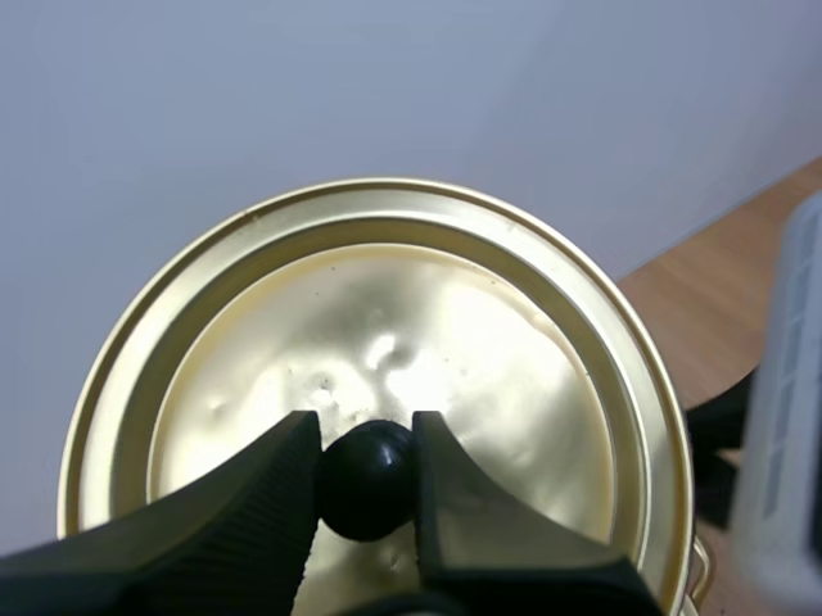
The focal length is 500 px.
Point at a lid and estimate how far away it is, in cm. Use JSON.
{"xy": [357, 300], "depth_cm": 15.3}
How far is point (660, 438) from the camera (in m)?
0.133
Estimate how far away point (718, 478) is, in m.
0.206
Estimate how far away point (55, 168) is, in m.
0.228
